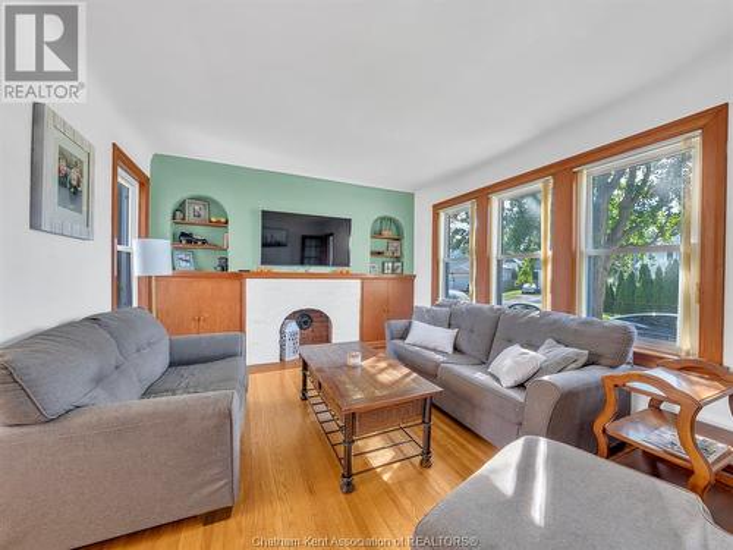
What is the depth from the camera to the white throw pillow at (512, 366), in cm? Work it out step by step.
Edge pixels: (502, 386), (536, 352)
True size across the view ~ 32.9 cm
Size in the image = sqrt((536 - 502)**2 + (386 - 352)**2) = 48 px
Focal length ~ 300 px
Depth = focal length * true size / size in the image = 300 * 32.9 / 48 = 205.6 cm
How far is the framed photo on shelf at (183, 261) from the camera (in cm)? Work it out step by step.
Edge pixels: (172, 260), (194, 260)
True size across the view ~ 26.6 cm
Size in the image = 194 - 172 = 22 px
Depth = focal length * true size / size in the image = 300 * 26.6 / 22 = 362.7 cm
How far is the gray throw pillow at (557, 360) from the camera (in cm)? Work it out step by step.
Edge pixels: (533, 375), (586, 362)
True size across the view ~ 35.3 cm
Size in the image = sqrt((586 - 533)**2 + (375 - 362)**2) = 55 px
Depth = focal length * true size / size in the image = 300 * 35.3 / 55 = 192.5 cm
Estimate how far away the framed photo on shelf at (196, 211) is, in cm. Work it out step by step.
Edge pixels: (184, 210), (209, 210)
True size across the view ~ 30.8 cm
Size in the image = 209 - 184 = 25 px
Depth = focal length * true size / size in the image = 300 * 30.8 / 25 = 369.6 cm
